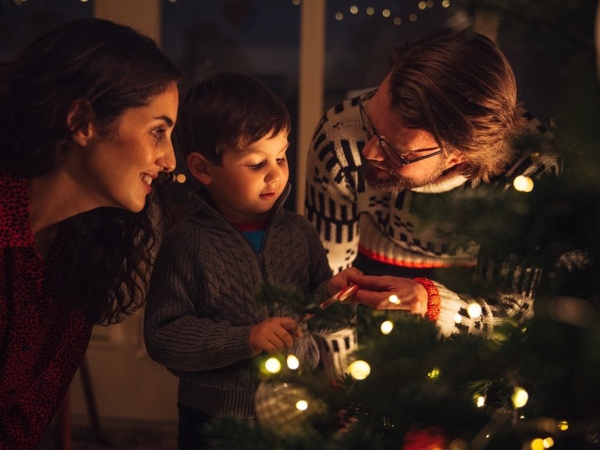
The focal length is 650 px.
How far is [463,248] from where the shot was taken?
1.93 ft

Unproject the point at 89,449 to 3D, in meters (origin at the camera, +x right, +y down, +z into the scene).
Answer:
(-0.74, 0.79, 2.29)

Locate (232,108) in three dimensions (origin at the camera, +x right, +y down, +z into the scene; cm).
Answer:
(-12, -20, 112)

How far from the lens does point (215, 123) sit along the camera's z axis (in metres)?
1.14

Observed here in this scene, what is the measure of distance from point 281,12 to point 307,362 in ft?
4.85

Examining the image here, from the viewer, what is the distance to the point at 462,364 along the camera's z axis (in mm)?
534

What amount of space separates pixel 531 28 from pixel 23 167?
0.82 m

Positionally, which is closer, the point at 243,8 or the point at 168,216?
the point at 168,216

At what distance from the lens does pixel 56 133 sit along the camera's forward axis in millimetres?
1016

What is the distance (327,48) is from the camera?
7.32 feet

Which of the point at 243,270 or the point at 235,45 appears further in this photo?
the point at 235,45

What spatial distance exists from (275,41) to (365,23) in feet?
1.06

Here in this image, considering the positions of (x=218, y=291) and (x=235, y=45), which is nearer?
(x=218, y=291)

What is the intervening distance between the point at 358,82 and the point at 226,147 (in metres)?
1.23

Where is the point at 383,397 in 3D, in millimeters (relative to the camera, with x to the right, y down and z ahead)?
(75, 156, 585)

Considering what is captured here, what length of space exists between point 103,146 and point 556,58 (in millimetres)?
740

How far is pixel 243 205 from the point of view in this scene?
3.78 feet

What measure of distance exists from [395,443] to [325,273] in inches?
26.5

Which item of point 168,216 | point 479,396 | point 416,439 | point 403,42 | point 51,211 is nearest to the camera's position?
point 416,439

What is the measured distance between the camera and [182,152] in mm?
1235

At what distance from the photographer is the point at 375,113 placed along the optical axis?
127 centimetres

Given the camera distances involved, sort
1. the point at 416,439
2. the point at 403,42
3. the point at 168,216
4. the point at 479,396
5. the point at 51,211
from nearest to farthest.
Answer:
the point at 416,439
the point at 479,396
the point at 51,211
the point at 168,216
the point at 403,42

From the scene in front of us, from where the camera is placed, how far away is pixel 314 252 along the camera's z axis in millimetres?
1238
